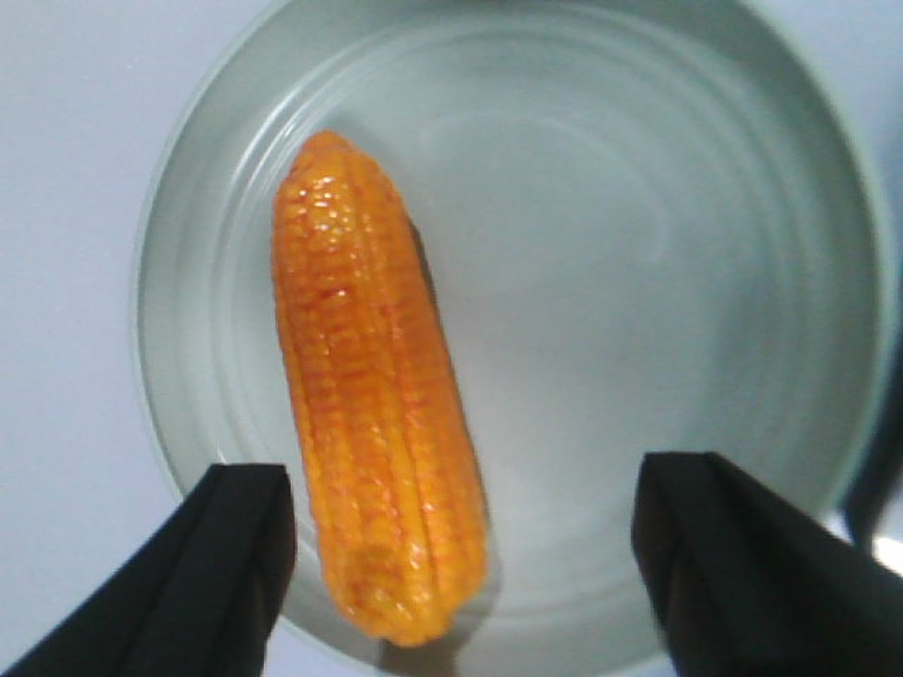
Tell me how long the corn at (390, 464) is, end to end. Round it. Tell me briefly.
around 0.13m
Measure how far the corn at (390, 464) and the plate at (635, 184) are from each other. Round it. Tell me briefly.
It's about 0.10m.
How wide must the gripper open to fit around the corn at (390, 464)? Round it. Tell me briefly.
Just about 0.04m.
